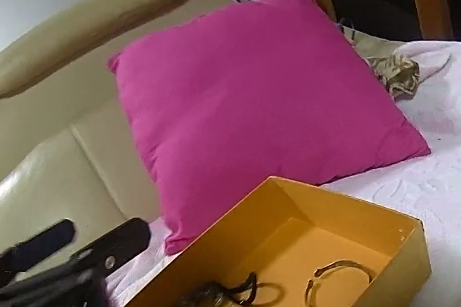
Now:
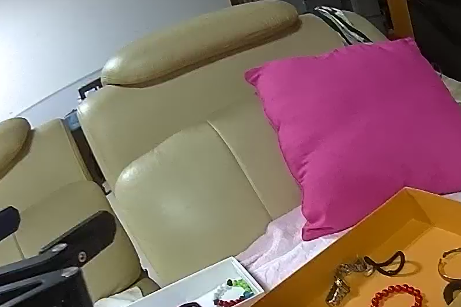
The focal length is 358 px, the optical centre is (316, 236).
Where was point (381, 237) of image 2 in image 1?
[242, 250]
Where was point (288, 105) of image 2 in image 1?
[138, 91]
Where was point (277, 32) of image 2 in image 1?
[156, 9]
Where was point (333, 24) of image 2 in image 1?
out of view
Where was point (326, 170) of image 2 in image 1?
[175, 166]
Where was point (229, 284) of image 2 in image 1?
out of view
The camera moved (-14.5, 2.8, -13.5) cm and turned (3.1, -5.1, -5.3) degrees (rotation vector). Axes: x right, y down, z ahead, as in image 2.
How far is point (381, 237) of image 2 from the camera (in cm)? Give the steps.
Same point in image 1: (242, 250)
Lens distortion: small
With the camera's turn undone = (242, 250) rotated by (-3.1, 5.1, 5.3) degrees = (273, 264)
Shift in x = 273 - 381 = -108 px
Pixels from centre = 273 - 316 = -43 px
Depth = (focal length * move right - pixels from centre * move ahead) / shift = (358 * (-14.5) - (-43) * (-13.5)) / (-108) = (-5191 - 580.5) / (-108) = -5771.5 / (-108) = 53.4 cm
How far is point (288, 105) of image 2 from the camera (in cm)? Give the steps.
Same point in image 1: (138, 91)
Lens distortion: too large to triangulate
Depth ~ 59.8 cm
